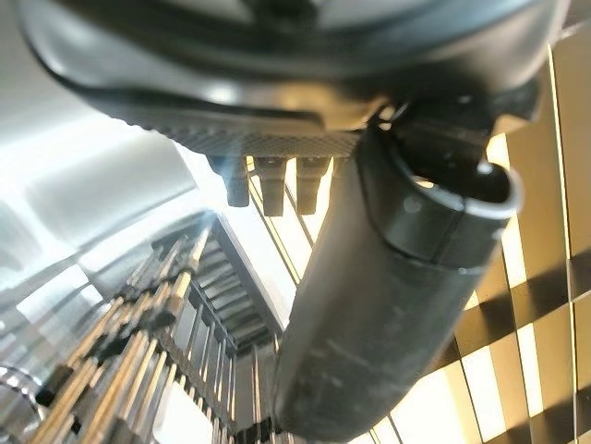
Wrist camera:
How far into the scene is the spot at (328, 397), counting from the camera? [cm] It's about 6.7 cm away.
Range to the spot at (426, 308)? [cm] 5.2 cm or so.
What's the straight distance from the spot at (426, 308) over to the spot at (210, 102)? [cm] 5.5 cm or so.
